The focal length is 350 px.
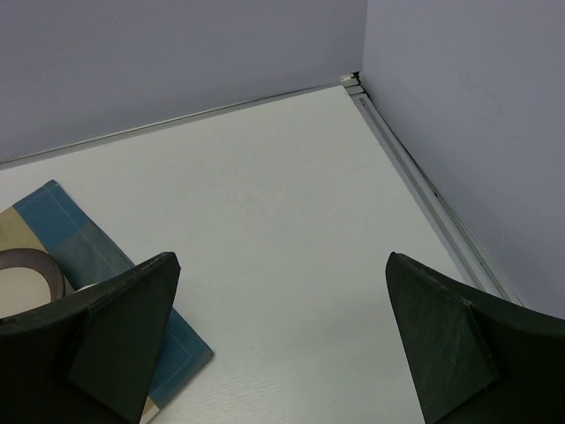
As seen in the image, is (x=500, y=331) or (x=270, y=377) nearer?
(x=500, y=331)

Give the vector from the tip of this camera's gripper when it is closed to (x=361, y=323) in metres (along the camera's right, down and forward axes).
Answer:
(0.101, 0.118, 0.277)

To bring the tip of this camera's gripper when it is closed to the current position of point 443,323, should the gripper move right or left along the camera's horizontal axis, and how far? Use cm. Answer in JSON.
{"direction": "right", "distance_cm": 4.5}

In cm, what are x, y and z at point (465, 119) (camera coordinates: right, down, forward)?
(25.2, -12.3, 46.6)

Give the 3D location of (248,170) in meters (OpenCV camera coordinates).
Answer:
(-0.053, -0.068, 0.600)

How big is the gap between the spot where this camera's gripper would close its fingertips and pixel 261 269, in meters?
0.341

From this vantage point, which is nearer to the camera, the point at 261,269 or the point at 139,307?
the point at 139,307

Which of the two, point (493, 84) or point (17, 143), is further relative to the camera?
point (17, 143)

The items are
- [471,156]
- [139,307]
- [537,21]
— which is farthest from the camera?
[471,156]

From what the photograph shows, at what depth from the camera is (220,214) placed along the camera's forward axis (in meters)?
0.550

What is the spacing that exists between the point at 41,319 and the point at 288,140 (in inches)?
22.88

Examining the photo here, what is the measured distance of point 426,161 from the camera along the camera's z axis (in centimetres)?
58.8

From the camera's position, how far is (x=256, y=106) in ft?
2.328

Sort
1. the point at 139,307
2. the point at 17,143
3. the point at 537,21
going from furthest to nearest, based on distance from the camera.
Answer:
the point at 17,143 > the point at 537,21 > the point at 139,307

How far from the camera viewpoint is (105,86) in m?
0.643

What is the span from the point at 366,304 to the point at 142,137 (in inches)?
20.70

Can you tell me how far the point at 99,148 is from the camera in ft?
2.232

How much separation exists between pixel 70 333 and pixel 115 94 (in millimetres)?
689

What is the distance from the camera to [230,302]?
1.511 ft

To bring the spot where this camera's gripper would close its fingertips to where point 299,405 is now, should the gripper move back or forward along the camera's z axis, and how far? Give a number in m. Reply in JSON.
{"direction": "forward", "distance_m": 0.232}

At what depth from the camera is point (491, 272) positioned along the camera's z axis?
47.2 centimetres

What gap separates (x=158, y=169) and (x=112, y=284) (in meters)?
0.559

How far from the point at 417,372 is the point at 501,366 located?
50 millimetres

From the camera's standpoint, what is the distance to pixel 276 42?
0.660m

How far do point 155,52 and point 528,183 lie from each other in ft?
1.993

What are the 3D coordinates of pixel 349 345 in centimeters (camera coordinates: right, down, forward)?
(8.3, 16.1, 41.3)

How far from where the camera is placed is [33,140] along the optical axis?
2.272 ft
